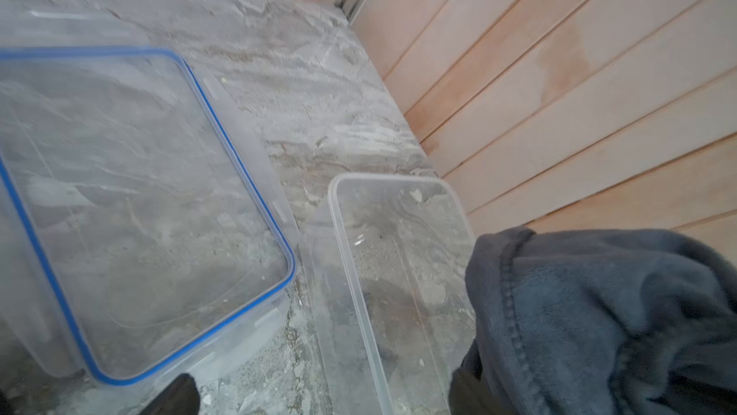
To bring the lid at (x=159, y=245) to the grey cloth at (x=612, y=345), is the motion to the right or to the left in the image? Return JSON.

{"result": "right"}

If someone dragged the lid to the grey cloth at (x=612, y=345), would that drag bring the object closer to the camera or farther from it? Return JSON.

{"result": "closer"}

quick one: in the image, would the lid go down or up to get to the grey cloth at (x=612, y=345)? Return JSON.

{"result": "down"}

